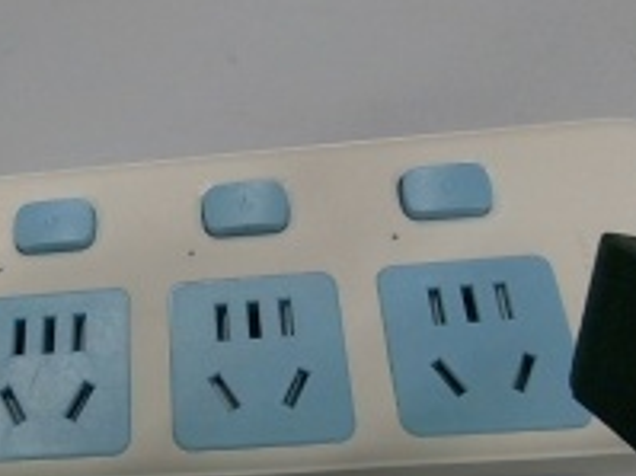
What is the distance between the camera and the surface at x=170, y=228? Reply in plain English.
I'd estimate 14.8 centimetres.

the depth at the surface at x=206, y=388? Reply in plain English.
It's roughly 13.3 centimetres from the lens.

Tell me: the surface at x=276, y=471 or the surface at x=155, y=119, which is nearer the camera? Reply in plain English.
the surface at x=276, y=471

